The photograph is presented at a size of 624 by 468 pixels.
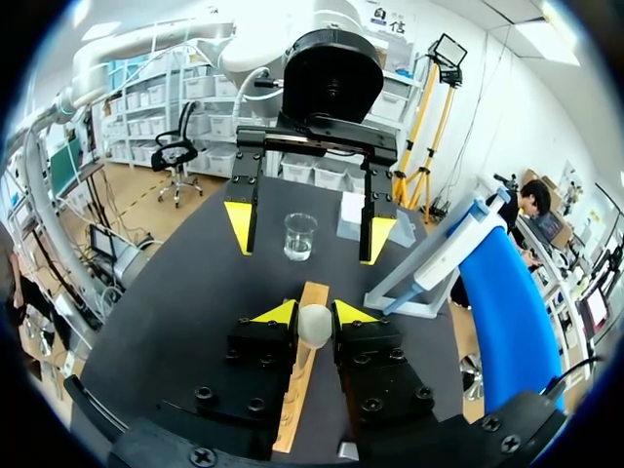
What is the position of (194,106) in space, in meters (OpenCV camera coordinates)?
(-1.056, -1.048, 1.331)

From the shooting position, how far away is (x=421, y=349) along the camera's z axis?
0.296m

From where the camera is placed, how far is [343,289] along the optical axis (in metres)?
0.396

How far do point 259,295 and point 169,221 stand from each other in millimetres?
1658

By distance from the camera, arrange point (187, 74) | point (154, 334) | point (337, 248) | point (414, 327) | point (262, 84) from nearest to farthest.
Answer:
point (262, 84), point (154, 334), point (414, 327), point (337, 248), point (187, 74)

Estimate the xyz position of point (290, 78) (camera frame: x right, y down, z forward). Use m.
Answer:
(-0.017, -0.098, 0.109)

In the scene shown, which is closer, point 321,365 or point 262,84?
point 262,84

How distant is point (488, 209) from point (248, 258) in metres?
0.422

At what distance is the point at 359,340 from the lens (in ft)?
0.234

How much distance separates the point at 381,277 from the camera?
16.96 inches

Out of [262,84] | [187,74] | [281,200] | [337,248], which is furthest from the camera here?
[187,74]

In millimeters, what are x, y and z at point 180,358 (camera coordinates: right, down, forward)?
(-214, 208, 224)

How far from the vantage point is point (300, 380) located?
18.2 centimetres

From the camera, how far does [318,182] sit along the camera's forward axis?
6.526ft

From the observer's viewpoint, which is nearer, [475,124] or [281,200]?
[281,200]

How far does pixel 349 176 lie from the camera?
1.990m

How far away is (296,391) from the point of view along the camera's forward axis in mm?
170

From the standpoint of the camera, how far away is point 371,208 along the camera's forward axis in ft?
0.498

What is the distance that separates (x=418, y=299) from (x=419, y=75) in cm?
217.5

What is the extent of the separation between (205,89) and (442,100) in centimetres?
242.2

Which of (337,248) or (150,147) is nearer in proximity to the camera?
(337,248)

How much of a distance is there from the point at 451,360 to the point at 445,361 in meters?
0.019

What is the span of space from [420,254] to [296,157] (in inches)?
77.57
